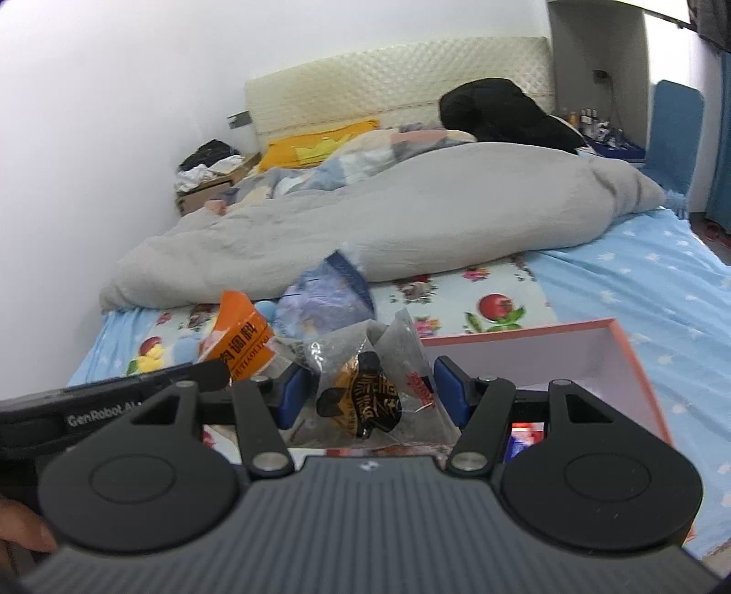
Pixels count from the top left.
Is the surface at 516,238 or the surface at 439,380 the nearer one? The surface at 439,380
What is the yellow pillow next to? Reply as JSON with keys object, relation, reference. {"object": "yellow pillow", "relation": "next to", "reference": "quilted headboard"}
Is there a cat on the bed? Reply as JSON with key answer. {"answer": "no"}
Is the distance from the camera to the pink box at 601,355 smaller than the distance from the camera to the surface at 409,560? No
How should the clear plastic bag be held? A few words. Gently, without tearing it
